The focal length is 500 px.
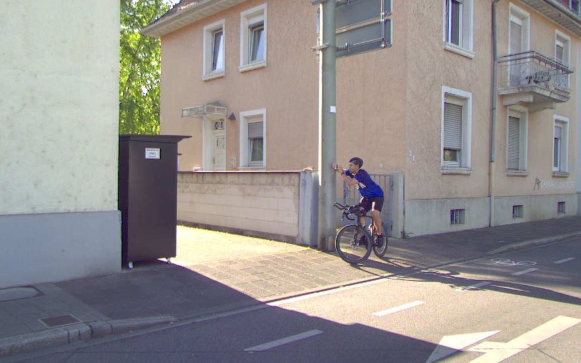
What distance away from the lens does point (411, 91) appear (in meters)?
12.5

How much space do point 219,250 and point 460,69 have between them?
9008 millimetres

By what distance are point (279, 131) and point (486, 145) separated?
6203 millimetres

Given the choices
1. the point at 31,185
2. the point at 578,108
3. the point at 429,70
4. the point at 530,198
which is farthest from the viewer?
the point at 578,108

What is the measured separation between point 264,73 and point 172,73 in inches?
224

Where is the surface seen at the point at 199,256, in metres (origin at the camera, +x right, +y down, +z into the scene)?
(-1.56, 1.23, 8.32)

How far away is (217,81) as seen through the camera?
58.3ft

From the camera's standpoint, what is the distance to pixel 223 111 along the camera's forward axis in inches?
680

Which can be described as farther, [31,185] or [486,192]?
[486,192]

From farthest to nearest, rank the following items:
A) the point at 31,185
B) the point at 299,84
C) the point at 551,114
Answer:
1. the point at 551,114
2. the point at 299,84
3. the point at 31,185

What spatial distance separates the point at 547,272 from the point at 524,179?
9.70m

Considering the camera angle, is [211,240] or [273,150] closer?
[211,240]

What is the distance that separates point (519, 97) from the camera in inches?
637

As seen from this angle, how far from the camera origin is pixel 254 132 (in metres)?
16.7

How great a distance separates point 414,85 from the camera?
12622 millimetres

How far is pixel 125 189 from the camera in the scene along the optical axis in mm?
7315

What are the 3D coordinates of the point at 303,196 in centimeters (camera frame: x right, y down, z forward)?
(24, 30, 1012)

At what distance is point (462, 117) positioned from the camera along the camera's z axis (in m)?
14.8

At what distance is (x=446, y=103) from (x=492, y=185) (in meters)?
3.38

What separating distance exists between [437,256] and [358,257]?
6.63ft

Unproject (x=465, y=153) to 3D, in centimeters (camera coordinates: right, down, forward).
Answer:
(501, -78, 1494)

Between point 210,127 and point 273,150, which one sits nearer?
point 273,150

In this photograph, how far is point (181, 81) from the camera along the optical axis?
19413 mm
